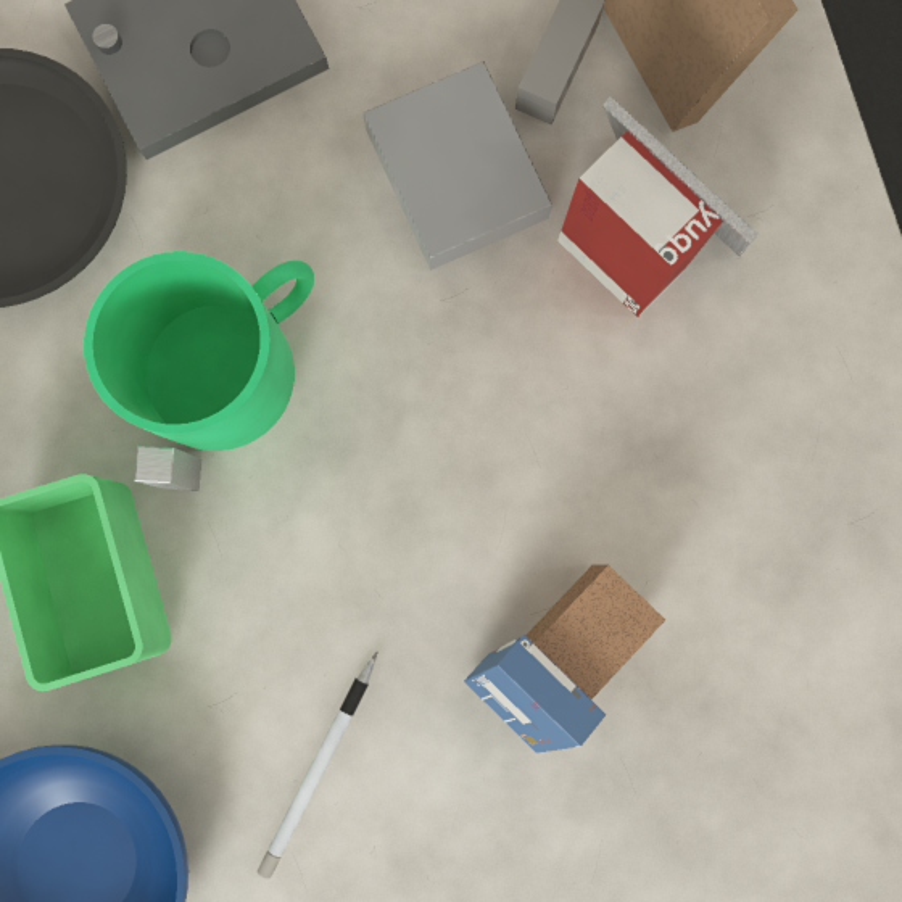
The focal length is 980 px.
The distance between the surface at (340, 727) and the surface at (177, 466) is 17.2 cm.
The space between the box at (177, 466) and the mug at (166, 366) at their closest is 0.4 cm.
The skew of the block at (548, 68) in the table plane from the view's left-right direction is 65°.
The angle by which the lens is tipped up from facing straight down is 6°.
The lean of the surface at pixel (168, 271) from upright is 0°.
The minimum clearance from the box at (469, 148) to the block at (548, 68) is 1.1 cm.
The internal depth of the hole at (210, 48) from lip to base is 0.5 cm.
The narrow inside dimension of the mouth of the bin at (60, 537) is 5.5 cm.
